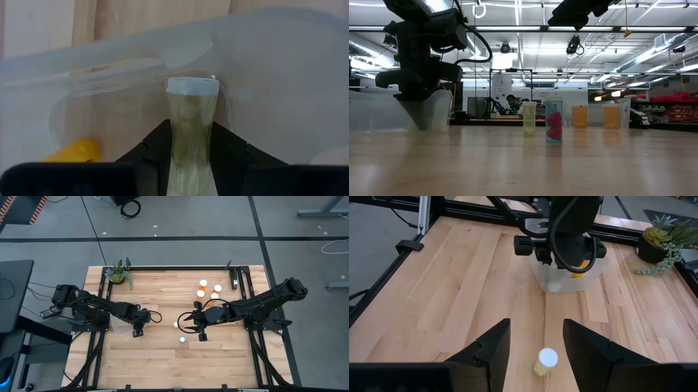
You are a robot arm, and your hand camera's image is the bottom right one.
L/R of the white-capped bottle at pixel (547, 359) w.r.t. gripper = right
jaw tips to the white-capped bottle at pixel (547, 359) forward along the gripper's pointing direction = 9.8 centimeters
